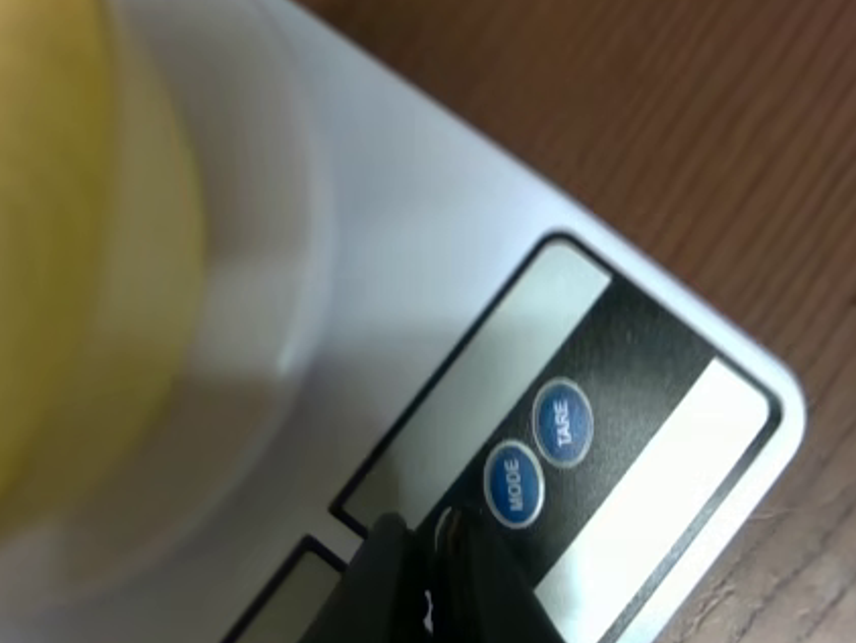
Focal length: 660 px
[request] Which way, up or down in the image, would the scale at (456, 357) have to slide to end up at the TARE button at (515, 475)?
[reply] down
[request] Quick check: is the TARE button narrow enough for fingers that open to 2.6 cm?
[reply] Yes.
